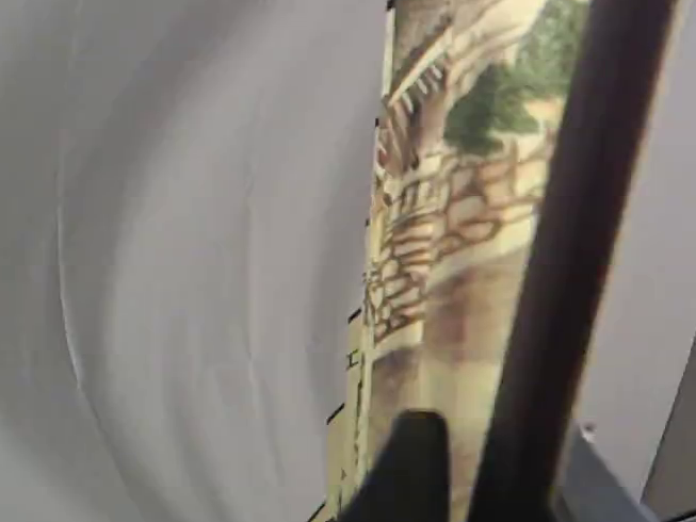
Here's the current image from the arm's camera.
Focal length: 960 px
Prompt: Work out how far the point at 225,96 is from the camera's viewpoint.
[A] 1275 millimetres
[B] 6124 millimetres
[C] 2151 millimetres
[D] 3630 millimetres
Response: [A] 1275 millimetres

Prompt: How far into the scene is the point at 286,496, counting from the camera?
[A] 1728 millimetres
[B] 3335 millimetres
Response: [A] 1728 millimetres

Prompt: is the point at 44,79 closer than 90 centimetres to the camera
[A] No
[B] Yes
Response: [A] No

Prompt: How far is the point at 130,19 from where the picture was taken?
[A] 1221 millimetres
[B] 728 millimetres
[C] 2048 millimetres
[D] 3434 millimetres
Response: [A] 1221 millimetres

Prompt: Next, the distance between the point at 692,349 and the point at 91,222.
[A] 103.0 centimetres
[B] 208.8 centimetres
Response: [A] 103.0 centimetres

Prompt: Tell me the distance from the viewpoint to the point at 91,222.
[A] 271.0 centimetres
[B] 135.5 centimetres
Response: [B] 135.5 centimetres

